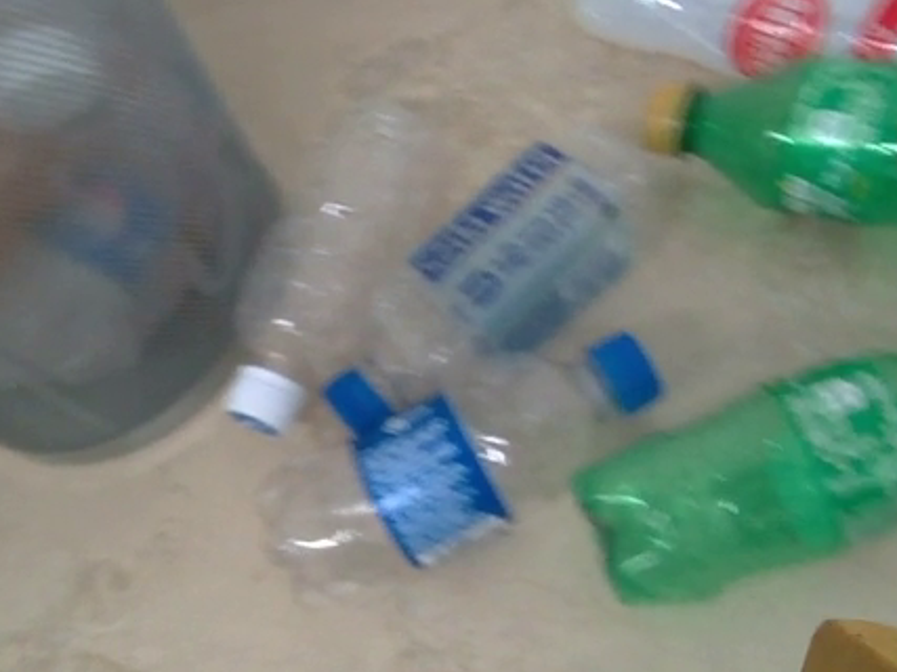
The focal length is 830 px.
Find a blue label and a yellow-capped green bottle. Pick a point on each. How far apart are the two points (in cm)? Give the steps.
Blue label: at (419, 481), depth ≈ 29.1 cm
Yellow-capped green bottle: at (893, 135), depth ≈ 29.2 cm
Gap in the image plane ≈ 20.9 cm
Depth gap = 29.2 - 29.1 = 0.1 cm
Distance = sqrt(gap in the image plane^2 + depth gap^2) = sqrt(20.9^2 + 0.1^2) = 20.9 cm
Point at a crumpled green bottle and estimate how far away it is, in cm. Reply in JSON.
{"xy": [788, 481], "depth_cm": 24.6}
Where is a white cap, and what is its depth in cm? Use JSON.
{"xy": [265, 400], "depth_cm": 35.2}
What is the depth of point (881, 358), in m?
0.26
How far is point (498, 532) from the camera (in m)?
0.33
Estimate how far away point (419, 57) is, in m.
0.49
